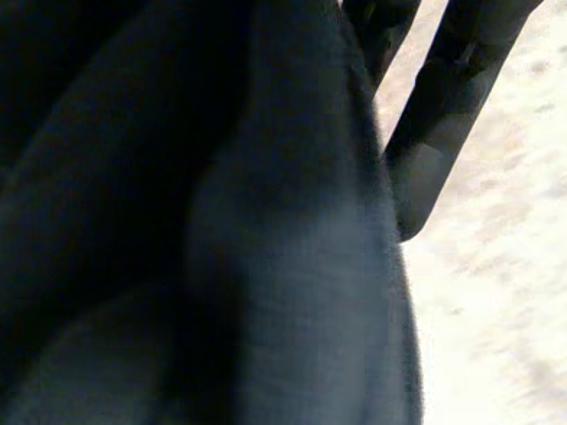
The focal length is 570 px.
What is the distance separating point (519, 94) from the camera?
0.583 m

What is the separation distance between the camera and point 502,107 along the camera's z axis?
1.919 feet

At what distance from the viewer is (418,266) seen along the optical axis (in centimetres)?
58.8

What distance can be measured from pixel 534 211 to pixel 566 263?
5.5 centimetres

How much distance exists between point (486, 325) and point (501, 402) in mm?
72

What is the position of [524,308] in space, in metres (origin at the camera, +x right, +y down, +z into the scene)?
(0.225, 0.091, 0.560)

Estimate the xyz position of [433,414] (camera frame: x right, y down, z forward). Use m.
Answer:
(0.145, 0.197, 0.569)

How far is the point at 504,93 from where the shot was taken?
0.586 metres

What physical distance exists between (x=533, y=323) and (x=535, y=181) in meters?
0.134

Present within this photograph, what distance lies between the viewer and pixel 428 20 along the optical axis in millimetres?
609

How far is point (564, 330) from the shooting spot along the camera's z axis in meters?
0.550

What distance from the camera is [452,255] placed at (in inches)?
22.90

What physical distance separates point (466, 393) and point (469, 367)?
2.5 centimetres

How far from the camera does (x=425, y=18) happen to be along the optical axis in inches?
24.05

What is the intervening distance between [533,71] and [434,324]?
0.264 m

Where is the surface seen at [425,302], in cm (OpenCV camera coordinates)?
(14.0, 9.0, 58.3)

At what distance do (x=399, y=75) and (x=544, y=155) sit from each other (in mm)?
160

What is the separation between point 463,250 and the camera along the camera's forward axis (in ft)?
1.901
